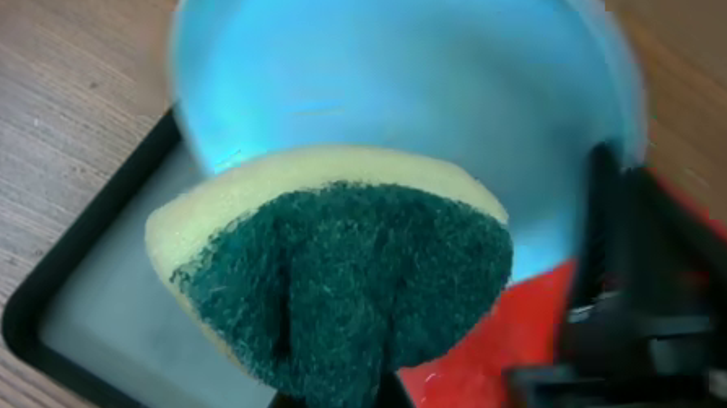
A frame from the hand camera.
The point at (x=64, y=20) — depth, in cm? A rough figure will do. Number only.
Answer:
36
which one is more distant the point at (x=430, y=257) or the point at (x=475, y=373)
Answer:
point at (x=475, y=373)
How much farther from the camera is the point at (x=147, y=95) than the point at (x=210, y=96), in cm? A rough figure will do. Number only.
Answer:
14
